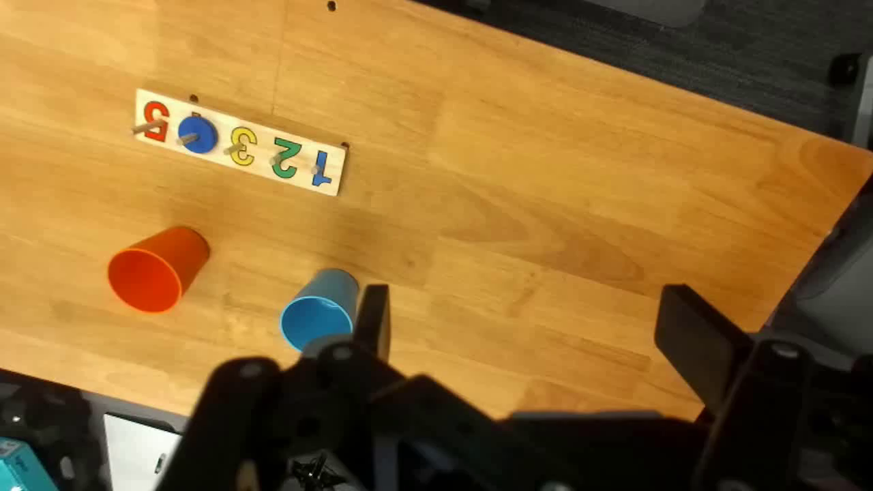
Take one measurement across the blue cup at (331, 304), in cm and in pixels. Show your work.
True size ~ 10.4 cm
Edge pixels: (293, 347), (355, 279)
Apparent size = sqrt((355 - 293)**2 + (347 - 279)**2) = 92 px
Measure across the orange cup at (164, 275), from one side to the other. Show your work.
True size ~ 7.8 cm
Edge pixels: (146, 239), (177, 301)
Apparent size = sqrt((177 - 146)**2 + (301 - 239)**2) = 69 px
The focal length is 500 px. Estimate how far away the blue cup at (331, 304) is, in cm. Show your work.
Depth = focal length * true size / apparent size = 500 * 10.4 / 92 = 56.5 cm
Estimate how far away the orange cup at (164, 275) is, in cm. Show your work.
Depth = focal length * true size / apparent size = 500 * 7.8 / 69 = 56.5 cm
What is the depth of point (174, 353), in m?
0.661
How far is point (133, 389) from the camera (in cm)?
69.3
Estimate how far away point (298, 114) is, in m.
0.513
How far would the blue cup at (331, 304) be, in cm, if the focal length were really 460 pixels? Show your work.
Depth = focal length * true size / apparent size = 460 * 10.4 / 92 = 52.0 cm
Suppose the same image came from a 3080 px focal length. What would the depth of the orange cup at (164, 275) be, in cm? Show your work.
Depth = focal length * true size / apparent size = 3080 * 7.8 / 69 = 348.2 cm
